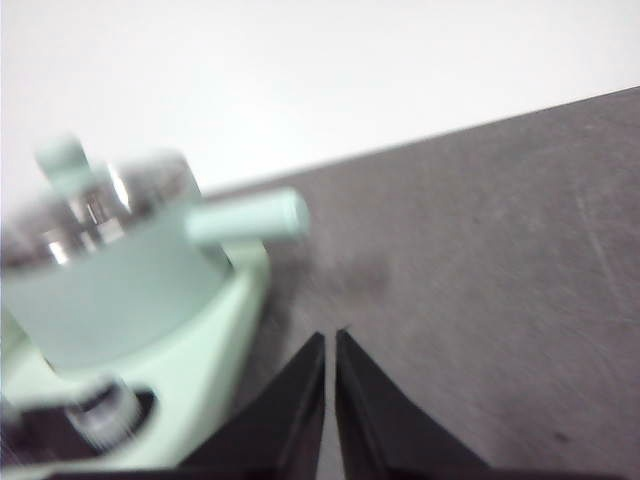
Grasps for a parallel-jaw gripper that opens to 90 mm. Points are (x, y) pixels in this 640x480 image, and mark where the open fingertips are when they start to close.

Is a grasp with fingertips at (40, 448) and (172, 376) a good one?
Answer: Yes

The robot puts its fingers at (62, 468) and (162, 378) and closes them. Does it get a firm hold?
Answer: Yes

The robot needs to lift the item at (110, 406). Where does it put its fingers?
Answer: [[53, 451], [161, 383]]

